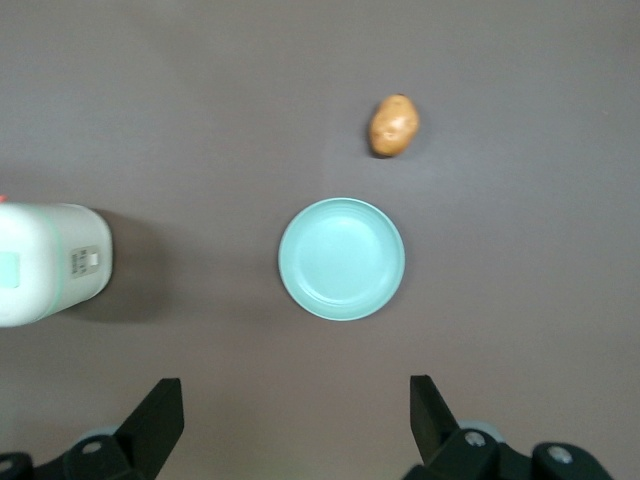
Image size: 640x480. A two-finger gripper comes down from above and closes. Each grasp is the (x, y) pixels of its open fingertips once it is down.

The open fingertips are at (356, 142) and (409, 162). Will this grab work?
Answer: No

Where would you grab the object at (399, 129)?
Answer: [[368, 115], [417, 141]]

